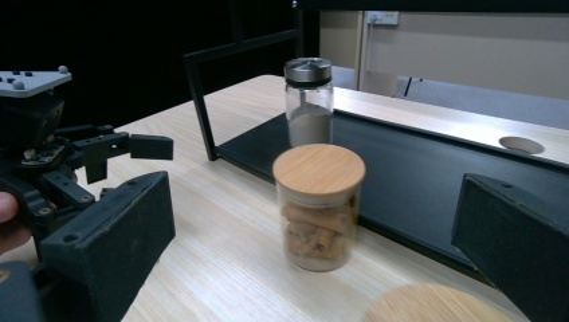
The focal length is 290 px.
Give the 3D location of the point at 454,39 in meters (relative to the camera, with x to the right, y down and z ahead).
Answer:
(0.924, -0.662, 1.577)

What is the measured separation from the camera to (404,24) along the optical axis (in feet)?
5.506

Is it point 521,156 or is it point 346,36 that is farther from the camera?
point 346,36

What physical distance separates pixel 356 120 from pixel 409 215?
8.42 inches

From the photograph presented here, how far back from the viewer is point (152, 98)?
92.2 centimetres

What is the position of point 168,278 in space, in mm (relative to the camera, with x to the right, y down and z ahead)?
(-93, 94, 233)

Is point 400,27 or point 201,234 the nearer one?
point 201,234

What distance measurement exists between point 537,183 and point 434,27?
5.281 ft

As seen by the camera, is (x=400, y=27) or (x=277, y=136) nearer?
(x=277, y=136)

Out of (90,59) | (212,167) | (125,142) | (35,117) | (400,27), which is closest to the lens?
(35,117)

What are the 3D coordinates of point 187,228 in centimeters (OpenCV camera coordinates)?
(-9.4, 6.5, 28.1)

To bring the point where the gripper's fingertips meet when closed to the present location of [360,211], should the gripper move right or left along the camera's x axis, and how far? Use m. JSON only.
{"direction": "right", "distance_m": 0.064}

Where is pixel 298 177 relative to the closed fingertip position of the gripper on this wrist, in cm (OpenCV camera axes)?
(0.0, 0.4, 7.5)

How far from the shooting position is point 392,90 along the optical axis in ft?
8.385

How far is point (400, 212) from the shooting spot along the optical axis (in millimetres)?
276

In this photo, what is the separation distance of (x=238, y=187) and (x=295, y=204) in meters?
0.164

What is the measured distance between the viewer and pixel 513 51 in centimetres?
145.9

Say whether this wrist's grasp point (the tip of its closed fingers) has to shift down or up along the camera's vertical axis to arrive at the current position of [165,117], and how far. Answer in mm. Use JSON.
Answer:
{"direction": "up", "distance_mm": 86}

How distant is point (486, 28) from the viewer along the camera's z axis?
148.0cm

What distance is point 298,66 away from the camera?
1.060 ft

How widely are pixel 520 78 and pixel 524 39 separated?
7.47 inches

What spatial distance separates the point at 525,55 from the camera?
1.438 metres

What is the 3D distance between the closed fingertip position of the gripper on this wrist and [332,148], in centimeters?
11.1

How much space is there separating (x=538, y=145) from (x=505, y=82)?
1466mm

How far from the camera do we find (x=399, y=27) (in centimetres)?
169.9

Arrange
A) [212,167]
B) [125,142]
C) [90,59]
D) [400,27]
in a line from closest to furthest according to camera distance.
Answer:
1. [125,142]
2. [212,167]
3. [90,59]
4. [400,27]

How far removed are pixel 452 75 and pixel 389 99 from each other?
139.2cm
